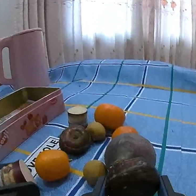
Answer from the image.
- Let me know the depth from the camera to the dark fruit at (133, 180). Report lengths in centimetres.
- Somewhere near 8.8 cm.
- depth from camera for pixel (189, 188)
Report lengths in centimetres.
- Around 12.2 cm.
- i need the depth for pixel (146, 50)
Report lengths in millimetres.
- Maybe 1504 mm.
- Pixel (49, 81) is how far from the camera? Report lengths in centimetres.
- Looks like 58.1 cm.
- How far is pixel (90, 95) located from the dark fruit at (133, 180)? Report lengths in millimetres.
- About 317 mm.
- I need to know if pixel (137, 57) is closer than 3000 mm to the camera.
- yes
